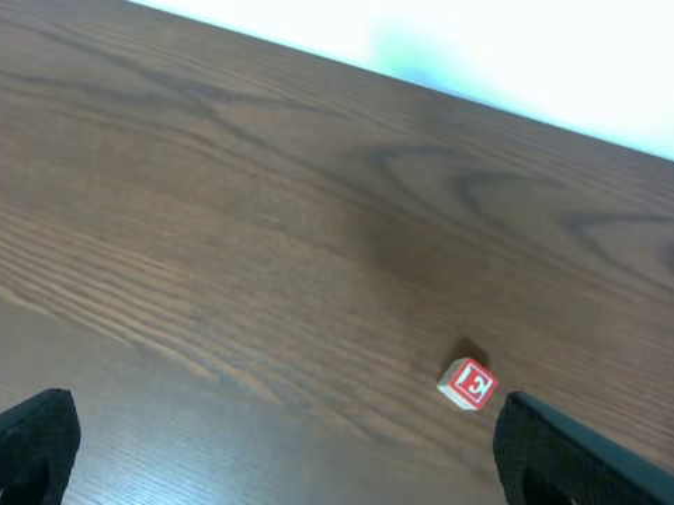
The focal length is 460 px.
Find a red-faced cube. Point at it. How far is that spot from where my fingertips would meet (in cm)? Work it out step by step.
Where the fingertips would meet: at (278, 414), depth ~ 9.5 cm
Red-faced cube: at (468, 383), depth ~ 35.9 cm
Ahead = object depth - fingertip depth = 35.9 - 9.5 = 26.4 cm
Right of the fingertips ~ 14.8 cm
Down from the fingertips ~ 7.0 cm
Total distance = sqrt(ahead**2 + right**2 + down**2) = sqrt(26.4**2 + 14.8**2 + 7.0**2) = 31.1 cm
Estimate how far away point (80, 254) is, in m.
0.424
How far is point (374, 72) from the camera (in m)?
0.491
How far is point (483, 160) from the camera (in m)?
0.458
